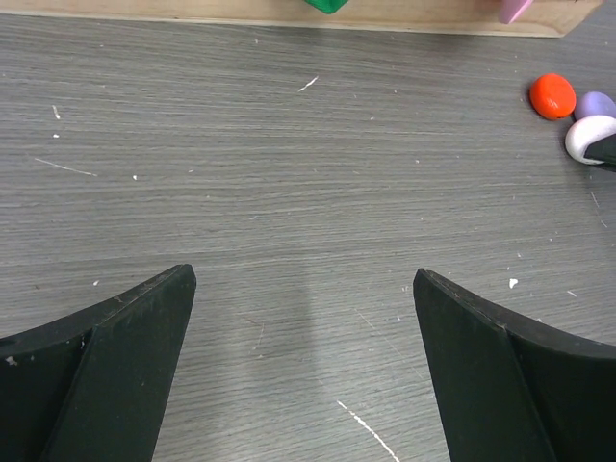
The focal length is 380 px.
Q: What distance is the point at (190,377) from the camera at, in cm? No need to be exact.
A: 23 cm
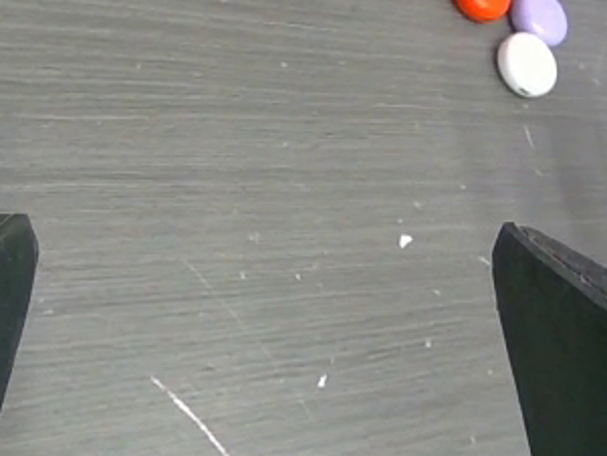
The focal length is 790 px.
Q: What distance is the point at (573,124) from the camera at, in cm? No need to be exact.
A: 61 cm
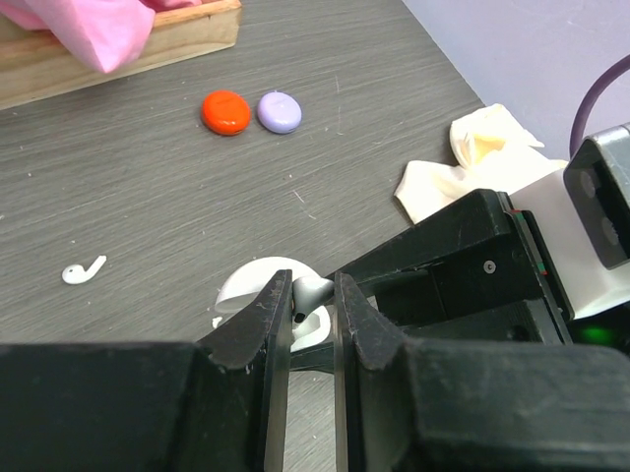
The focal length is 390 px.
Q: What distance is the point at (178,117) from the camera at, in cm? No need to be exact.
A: 39 cm
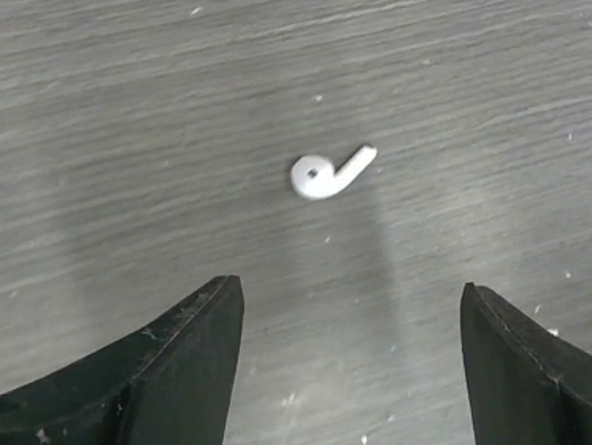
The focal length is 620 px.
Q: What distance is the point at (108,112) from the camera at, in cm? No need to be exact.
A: 23 cm
